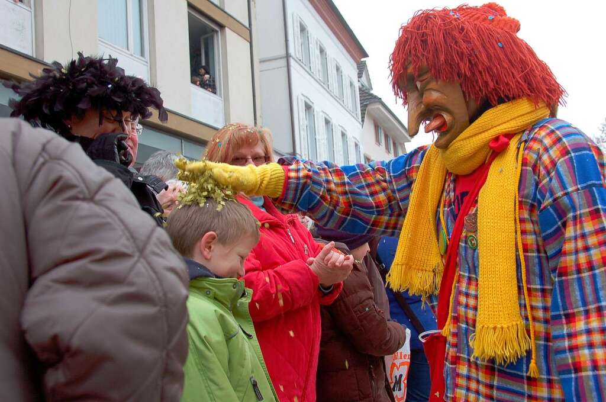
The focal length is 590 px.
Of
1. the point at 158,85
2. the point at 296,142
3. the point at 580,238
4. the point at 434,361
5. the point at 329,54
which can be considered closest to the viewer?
the point at 580,238

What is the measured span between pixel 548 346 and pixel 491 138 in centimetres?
73

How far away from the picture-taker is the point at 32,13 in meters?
7.48

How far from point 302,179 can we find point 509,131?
813 mm

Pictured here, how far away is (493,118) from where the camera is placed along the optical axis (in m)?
2.11

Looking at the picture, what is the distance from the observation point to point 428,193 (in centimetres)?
235

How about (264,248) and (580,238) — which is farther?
(264,248)

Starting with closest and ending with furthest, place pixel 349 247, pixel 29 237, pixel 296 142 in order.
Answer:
pixel 29 237 → pixel 349 247 → pixel 296 142

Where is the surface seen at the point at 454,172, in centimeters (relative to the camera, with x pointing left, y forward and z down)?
(-58, 225, -11)

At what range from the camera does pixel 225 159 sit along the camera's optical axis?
312 centimetres

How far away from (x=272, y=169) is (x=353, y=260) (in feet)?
2.29

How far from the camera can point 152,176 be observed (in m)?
3.38

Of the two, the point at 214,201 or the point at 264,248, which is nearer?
the point at 214,201

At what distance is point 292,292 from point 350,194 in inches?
21.1

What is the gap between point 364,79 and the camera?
28078 mm

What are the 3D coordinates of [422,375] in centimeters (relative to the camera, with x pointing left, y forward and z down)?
(-81, 395, 117)

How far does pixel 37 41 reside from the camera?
7496mm

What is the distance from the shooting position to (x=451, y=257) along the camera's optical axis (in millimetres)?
2152

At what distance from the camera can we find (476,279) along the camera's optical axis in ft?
6.66

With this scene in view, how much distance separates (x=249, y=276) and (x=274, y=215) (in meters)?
0.49

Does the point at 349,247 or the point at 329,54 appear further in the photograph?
the point at 329,54

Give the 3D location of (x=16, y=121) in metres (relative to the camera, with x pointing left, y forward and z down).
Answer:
(0.48, 0.99, -0.13)

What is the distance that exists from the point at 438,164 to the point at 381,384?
153 cm
